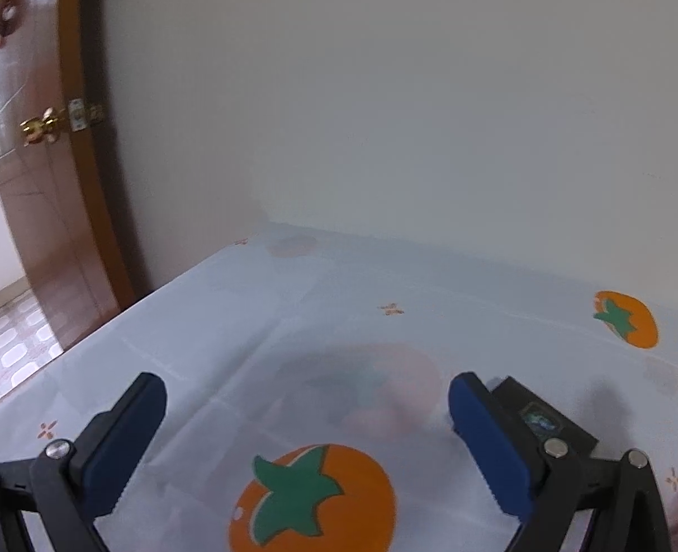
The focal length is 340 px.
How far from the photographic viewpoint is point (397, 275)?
33.6cm

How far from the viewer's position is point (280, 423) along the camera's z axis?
0.18 metres

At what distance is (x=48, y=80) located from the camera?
347mm

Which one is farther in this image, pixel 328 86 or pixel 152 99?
pixel 152 99

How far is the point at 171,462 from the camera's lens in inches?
6.02

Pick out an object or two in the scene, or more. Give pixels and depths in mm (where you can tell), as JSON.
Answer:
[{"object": "wooden door", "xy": [31, 148]}, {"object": "white wall", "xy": [399, 91], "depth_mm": 312}, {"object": "white tablecloth", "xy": [204, 320], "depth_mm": 270}]

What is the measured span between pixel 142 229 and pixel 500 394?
0.71 metres

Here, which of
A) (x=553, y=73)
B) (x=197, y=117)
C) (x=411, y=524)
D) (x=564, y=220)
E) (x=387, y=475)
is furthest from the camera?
(x=197, y=117)

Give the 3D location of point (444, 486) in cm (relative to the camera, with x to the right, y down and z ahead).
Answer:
(5.7, 10.7, 14.6)

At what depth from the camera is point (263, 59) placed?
0.35 m

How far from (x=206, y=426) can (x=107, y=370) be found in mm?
104

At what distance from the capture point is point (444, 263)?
353 millimetres

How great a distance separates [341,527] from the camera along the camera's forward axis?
0.425 feet

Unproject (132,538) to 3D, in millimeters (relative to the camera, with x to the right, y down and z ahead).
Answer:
(-98, 131, 108)

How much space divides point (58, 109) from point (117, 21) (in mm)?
210

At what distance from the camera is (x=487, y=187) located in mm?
321

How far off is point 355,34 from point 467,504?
15.90 inches

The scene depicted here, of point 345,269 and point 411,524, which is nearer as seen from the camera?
point 411,524
